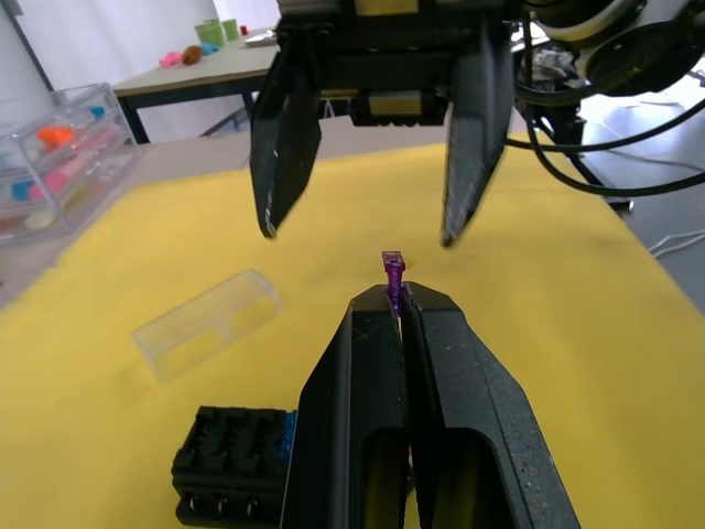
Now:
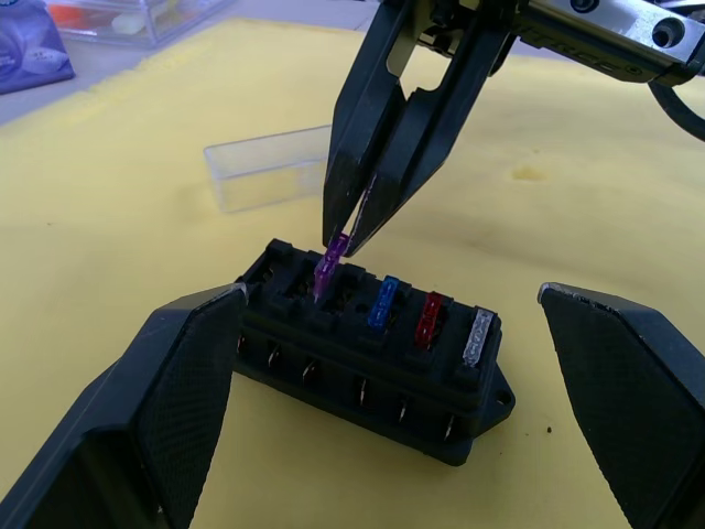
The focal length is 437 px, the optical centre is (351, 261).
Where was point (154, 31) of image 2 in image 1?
[66, 218]
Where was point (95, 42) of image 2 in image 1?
[13, 243]
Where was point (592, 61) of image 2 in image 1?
moved
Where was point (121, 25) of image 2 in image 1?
[34, 222]
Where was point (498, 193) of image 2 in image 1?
hidden
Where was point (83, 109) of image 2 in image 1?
[15, 320]
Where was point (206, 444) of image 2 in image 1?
on the gripper
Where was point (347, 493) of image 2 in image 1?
out of view
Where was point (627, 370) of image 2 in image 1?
on the gripper
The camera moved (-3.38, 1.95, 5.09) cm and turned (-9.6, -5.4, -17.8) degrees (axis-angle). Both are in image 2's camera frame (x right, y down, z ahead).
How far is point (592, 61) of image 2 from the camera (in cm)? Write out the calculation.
Same point in image 1: it moved, so can't triangulate
Estimated depth ≈ 11.5 cm
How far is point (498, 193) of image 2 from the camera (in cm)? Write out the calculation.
Same point in image 1: hidden, so can't triangulate
Estimated depth ≈ 24.5 cm
